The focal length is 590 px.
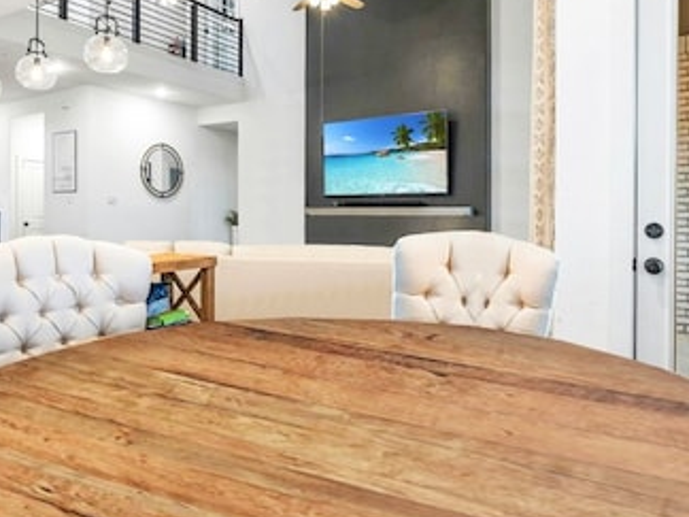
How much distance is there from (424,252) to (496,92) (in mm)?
4570

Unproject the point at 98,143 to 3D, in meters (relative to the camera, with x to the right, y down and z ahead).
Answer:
(-3.09, -1.45, 7.19)

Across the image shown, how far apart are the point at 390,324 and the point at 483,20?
17.2 ft

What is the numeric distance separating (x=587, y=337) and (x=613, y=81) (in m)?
0.96

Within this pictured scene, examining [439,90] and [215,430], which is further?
[439,90]

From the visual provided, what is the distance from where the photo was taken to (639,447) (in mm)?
852

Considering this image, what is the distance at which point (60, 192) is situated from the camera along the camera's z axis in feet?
24.3

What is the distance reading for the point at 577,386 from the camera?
110 cm

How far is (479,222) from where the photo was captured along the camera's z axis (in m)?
6.09

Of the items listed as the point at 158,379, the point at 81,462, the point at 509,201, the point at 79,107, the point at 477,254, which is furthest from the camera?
the point at 79,107

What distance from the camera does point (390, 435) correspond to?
88 centimetres

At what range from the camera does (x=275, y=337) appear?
144 centimetres

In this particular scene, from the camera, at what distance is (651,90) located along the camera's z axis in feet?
6.94

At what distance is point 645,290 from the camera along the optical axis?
218cm

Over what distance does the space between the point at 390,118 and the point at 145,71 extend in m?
2.86

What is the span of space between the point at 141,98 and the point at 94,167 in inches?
46.8

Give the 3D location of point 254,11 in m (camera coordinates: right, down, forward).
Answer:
(-1.30, -3.52, 8.13)

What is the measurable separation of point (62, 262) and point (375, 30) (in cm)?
587

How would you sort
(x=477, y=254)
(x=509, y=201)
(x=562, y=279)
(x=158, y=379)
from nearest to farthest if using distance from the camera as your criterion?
(x=158, y=379)
(x=477, y=254)
(x=562, y=279)
(x=509, y=201)

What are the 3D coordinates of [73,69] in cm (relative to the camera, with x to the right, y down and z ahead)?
(-300, -210, 625)

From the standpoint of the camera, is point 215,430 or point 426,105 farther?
point 426,105

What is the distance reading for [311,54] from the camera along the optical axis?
24.0ft

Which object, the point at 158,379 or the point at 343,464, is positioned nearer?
the point at 343,464
